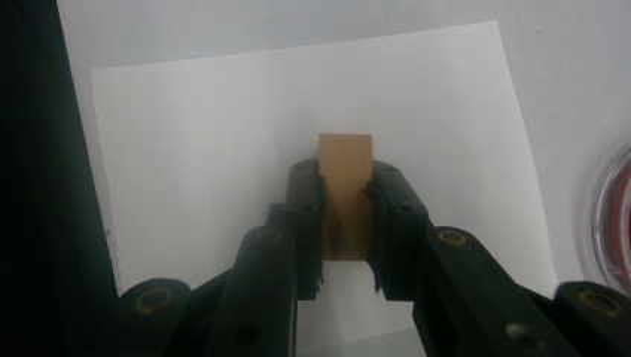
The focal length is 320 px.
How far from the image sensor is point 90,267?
0.103 meters

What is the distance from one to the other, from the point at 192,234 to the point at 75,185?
41 millimetres

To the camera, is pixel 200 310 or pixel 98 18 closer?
pixel 200 310

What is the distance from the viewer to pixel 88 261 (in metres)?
0.103

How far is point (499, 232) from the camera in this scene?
0.116 m

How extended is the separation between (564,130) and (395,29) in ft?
0.248

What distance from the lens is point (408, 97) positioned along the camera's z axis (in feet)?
0.384

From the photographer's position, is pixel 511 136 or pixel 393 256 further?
pixel 511 136

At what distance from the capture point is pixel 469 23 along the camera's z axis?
12.3 cm

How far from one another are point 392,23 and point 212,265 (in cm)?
10.8

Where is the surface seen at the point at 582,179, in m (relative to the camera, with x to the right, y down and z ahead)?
(0.102, 0.000, 0.122)

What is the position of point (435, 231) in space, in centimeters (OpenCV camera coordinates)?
(2.8, 1.2, 7.5)

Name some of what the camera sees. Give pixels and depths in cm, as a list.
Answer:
- small tan block (344, 174): 9.1 cm
- red round dish (613, 216): 11.6 cm

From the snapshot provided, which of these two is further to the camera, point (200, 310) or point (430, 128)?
point (430, 128)

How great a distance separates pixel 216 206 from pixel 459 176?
8.6cm

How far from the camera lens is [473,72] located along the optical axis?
0.395ft

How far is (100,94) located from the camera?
4.21 inches

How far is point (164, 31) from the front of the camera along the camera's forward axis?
0.111 meters
